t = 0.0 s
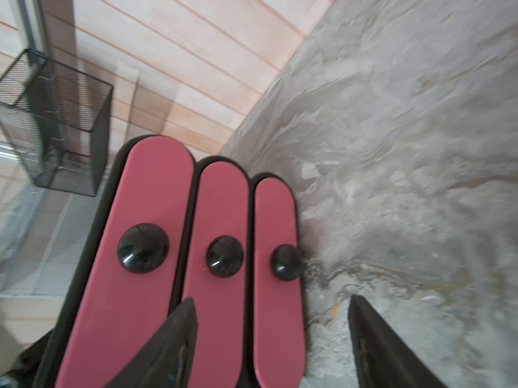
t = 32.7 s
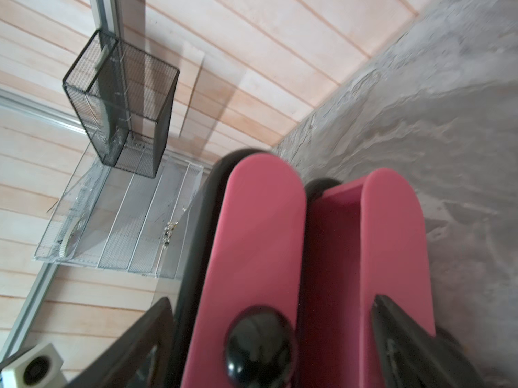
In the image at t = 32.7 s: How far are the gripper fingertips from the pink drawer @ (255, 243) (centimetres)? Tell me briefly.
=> My estimate: 3.3 cm.
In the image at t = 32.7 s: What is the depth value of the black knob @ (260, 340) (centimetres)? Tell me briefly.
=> About 8.9 cm from the camera.
